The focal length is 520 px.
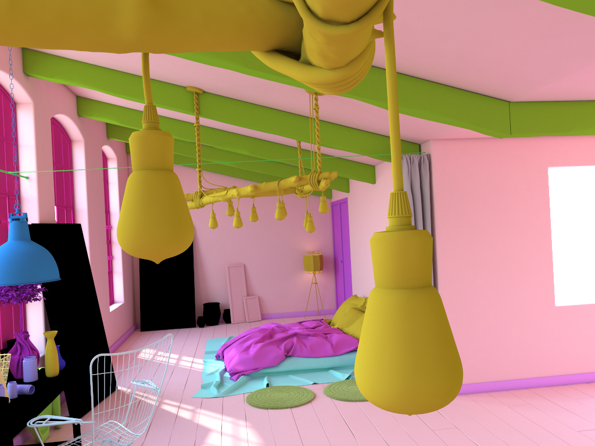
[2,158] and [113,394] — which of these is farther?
[113,394]

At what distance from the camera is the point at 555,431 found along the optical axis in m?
4.75

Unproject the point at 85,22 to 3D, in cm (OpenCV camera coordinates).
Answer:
(-24, -24, 59)

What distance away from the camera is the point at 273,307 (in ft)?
38.3

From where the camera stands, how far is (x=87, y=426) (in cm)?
547

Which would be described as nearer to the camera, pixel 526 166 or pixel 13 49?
pixel 13 49

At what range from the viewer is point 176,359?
27.0ft

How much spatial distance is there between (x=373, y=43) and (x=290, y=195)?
11104 millimetres

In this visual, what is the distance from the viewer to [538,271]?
6035 mm

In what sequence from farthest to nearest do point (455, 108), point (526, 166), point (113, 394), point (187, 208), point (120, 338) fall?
point (120, 338), point (113, 394), point (526, 166), point (455, 108), point (187, 208)

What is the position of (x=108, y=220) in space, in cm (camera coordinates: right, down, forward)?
(-373, -17, 1016)

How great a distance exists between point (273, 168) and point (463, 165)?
457 centimetres

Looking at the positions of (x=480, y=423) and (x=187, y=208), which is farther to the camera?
(x=480, y=423)

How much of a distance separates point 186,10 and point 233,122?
5410 mm

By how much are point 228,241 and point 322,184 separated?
6.95m

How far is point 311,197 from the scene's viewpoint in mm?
11801

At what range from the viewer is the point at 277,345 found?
7.23m

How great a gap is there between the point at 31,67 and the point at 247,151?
10.5 ft

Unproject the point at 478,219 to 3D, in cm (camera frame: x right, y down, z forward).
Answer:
(209, -11, 595)

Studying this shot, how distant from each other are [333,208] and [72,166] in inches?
226

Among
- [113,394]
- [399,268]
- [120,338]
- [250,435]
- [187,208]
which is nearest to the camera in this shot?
[399,268]

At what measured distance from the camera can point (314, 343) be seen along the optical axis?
24.0ft

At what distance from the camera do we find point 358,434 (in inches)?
194
